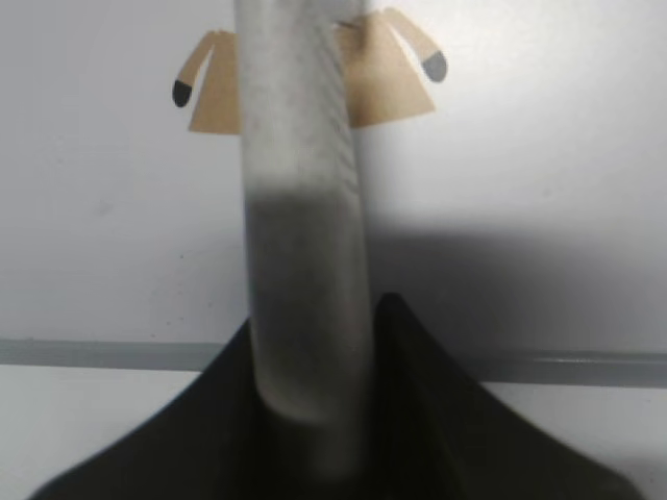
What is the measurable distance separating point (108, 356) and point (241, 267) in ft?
0.178

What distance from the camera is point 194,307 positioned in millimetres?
143

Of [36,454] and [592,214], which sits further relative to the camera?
[36,454]

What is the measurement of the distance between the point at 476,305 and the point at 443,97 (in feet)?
0.162

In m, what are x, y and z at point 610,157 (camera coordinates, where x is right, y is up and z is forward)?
(0.058, 0.015, 0.109)

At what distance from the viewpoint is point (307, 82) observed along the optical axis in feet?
0.317

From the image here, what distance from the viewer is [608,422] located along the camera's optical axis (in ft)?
0.400

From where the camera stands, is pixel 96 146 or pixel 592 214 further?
pixel 96 146

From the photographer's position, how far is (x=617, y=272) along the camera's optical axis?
113 mm

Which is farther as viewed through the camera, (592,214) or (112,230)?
(112,230)

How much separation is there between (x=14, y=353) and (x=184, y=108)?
10.0 cm

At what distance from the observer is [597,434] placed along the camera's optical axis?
123 millimetres

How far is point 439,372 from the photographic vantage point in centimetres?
8.5

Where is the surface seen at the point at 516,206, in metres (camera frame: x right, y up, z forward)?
(0.041, 0.005, 0.116)

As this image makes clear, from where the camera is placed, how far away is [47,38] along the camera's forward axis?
0.142 metres

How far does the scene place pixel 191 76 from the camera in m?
0.132

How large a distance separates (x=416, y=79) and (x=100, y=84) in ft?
0.279
